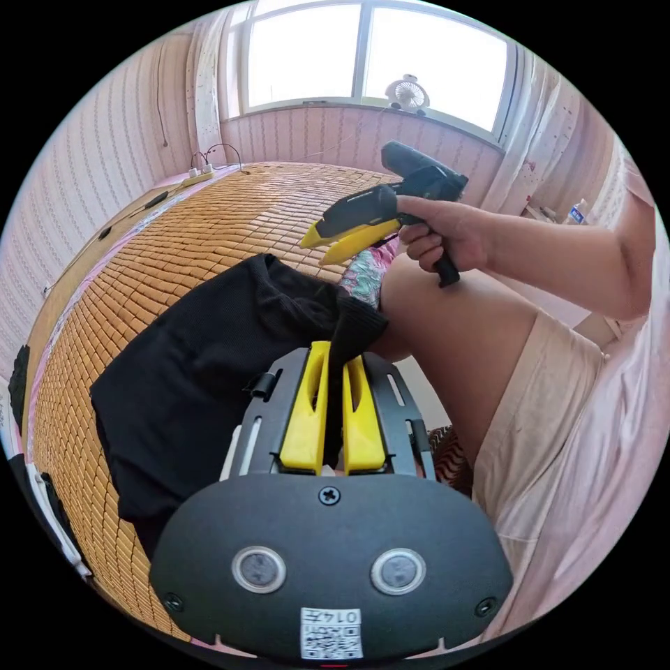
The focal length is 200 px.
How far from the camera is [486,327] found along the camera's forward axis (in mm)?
206

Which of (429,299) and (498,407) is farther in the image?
(429,299)

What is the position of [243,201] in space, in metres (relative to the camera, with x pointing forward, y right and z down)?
(0.561, -0.346, -0.510)

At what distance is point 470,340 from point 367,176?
948 mm

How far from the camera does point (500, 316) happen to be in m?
0.20

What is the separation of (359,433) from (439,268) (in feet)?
0.74

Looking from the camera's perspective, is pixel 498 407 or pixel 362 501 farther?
pixel 498 407

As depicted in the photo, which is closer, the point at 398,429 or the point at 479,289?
the point at 398,429

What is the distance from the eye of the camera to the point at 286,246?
0.41 m

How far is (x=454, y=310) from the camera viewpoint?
243 millimetres

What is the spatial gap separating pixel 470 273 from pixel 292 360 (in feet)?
0.95

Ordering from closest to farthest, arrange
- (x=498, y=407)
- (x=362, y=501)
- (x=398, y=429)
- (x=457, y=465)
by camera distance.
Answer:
(x=362, y=501) → (x=398, y=429) → (x=498, y=407) → (x=457, y=465)

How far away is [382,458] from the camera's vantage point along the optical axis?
60 mm

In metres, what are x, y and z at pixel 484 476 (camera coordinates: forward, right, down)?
(0.175, 0.190, 0.176)

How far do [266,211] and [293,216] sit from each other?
105 millimetres

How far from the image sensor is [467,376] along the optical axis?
22.2cm

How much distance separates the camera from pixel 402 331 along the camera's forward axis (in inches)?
13.84

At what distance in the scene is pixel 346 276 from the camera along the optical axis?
37.3 cm

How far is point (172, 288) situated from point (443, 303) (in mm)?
538

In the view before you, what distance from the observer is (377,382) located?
0.298 feet

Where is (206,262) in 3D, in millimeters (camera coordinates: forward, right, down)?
(378, -309, -182)

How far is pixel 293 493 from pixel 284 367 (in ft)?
0.20

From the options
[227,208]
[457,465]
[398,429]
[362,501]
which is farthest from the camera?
[227,208]
